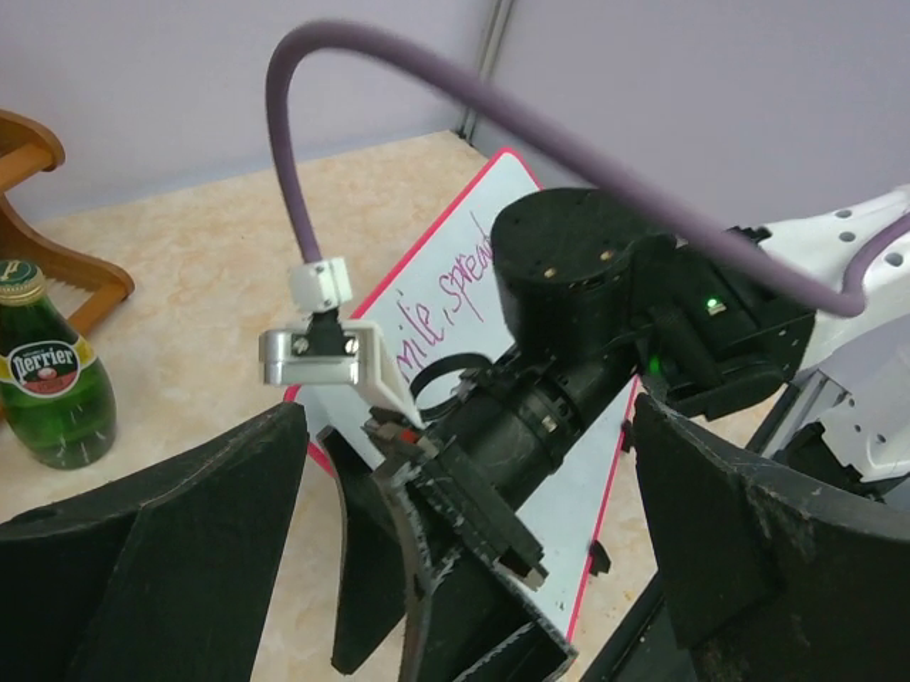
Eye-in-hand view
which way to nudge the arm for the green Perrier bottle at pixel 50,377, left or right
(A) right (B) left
B
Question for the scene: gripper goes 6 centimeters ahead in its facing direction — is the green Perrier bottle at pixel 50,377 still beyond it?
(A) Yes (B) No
A
